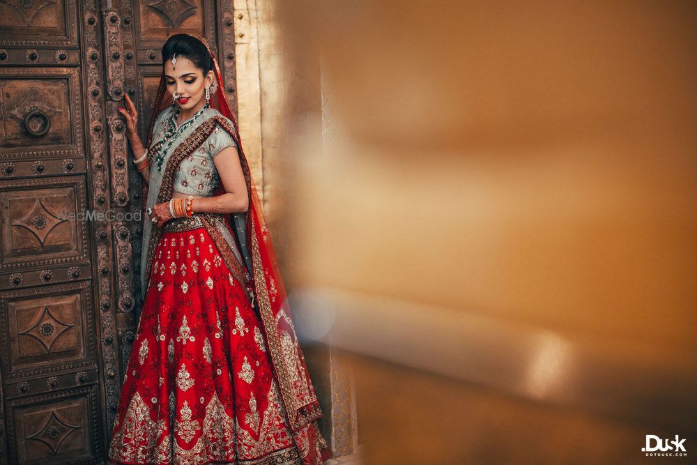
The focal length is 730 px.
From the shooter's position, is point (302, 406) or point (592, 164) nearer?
point (592, 164)

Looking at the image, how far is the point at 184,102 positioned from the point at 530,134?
1.15m

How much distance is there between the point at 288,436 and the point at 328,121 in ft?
3.65

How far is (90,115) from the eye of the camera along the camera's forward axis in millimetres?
2547

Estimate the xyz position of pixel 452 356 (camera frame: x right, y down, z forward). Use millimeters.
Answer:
(357, 428, 2510)

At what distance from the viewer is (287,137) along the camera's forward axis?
2783 mm

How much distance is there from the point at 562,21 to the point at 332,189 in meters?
1.00

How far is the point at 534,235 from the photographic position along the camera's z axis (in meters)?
2.23

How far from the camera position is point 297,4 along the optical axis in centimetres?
270

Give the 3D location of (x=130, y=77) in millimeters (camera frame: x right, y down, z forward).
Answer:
(-783, -559, 2619)

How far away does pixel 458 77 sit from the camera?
2.40 meters

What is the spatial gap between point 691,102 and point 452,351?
1121 millimetres

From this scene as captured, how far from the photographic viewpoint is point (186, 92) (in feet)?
8.02

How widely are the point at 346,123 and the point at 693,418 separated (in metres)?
1.47

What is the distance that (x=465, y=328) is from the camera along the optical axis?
247 cm

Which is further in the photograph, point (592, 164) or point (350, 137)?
point (350, 137)

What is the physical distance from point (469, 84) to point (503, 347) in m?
0.86

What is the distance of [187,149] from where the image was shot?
2.45 meters

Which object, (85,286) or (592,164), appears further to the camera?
(85,286)

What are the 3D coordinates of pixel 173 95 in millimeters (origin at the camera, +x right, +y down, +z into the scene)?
(-592, -464, 2459)

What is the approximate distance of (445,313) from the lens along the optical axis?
2.53m
